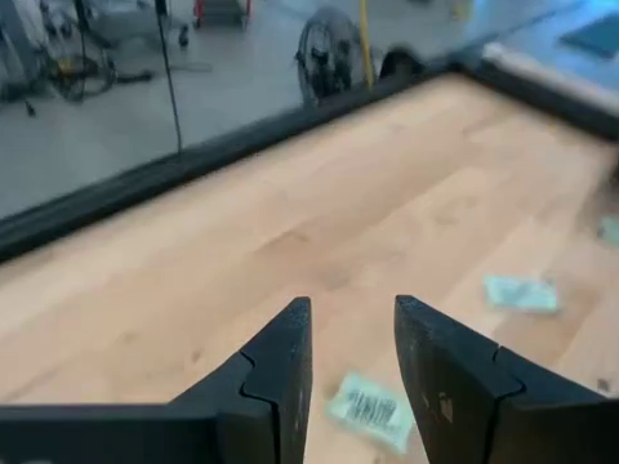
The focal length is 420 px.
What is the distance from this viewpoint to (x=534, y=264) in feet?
1.268

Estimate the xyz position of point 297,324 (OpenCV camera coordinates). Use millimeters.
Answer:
(-3, 19, 87)

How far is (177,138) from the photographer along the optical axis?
2.010 meters

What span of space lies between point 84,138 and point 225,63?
106.2cm

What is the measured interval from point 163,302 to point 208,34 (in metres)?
3.043

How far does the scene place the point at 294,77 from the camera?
8.419 feet

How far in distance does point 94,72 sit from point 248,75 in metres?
0.868

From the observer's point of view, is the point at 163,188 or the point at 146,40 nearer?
the point at 163,188

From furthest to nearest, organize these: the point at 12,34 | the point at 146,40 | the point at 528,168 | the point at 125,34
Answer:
the point at 146,40
the point at 125,34
the point at 12,34
the point at 528,168

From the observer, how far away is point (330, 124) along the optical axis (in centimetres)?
53.4

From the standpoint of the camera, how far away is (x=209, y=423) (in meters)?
0.035

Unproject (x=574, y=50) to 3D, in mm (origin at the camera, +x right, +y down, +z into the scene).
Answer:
(2138, -1461, 3341)

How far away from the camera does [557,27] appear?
371.5 cm

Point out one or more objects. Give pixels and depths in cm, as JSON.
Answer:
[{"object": "barcoded sachet", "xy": [372, 411], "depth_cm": 27.5}]

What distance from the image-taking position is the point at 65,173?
1.761 metres

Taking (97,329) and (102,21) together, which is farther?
(102,21)

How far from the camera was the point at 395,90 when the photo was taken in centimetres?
60.3

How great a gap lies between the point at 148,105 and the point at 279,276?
2155 mm
